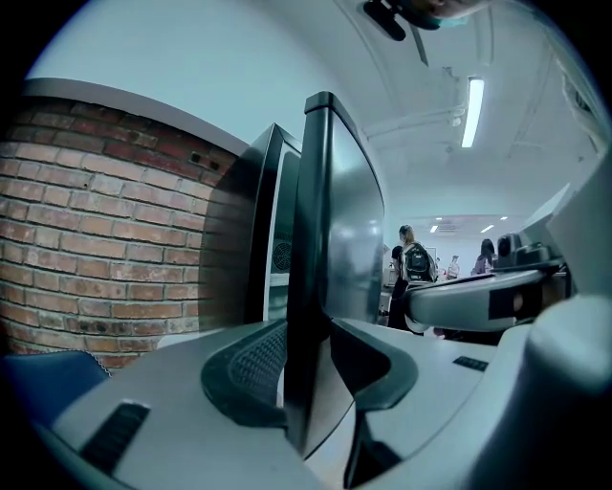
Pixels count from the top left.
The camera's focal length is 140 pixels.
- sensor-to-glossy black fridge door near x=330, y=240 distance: 11.0 cm
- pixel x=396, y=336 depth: 6.2 cm
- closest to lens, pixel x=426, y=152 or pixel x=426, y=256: pixel x=426, y=256
